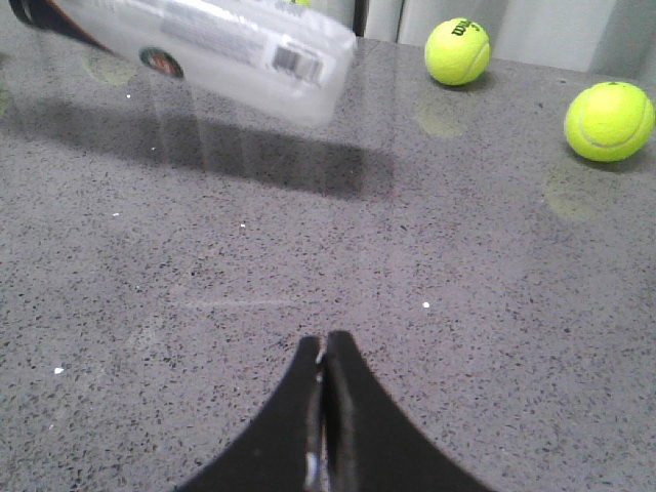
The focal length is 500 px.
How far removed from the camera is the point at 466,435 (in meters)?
0.249

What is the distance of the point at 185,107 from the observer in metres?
0.499

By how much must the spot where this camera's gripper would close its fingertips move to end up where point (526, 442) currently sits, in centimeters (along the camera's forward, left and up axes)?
(13.0, -9.5, -6.9)

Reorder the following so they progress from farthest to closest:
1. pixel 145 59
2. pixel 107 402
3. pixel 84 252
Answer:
pixel 84 252 → pixel 145 59 → pixel 107 402

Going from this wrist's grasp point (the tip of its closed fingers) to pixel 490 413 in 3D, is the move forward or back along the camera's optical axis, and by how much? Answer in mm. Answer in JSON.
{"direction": "forward", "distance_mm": 141}

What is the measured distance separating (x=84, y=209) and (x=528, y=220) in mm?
327

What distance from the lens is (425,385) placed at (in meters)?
0.269

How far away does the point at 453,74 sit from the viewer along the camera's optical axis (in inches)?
20.78

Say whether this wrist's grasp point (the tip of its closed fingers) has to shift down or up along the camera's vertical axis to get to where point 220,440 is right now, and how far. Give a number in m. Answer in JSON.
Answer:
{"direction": "down", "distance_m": 0.067}

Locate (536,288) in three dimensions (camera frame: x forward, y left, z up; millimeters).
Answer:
(325, -135, -35)

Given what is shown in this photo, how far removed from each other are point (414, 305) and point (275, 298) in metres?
0.086

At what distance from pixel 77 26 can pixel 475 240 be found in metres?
0.291

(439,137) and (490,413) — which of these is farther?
(439,137)

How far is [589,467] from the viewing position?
0.783ft

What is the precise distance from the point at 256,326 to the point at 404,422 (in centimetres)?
22.5

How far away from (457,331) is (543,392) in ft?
0.177

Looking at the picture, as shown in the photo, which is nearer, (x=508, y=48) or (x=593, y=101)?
(x=593, y=101)

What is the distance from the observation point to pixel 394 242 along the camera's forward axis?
0.354 metres

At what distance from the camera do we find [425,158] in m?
0.440

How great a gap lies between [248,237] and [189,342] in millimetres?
94

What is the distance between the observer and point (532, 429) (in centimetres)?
25.2

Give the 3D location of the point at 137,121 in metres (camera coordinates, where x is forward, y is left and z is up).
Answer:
(0.473, 0.174, 0.105)

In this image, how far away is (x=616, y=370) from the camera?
280 mm

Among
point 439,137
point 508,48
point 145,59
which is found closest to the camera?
point 145,59

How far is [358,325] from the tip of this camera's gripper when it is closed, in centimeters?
18.4

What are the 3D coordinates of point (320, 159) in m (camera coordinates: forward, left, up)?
(0.433, 0.004, 0.064)
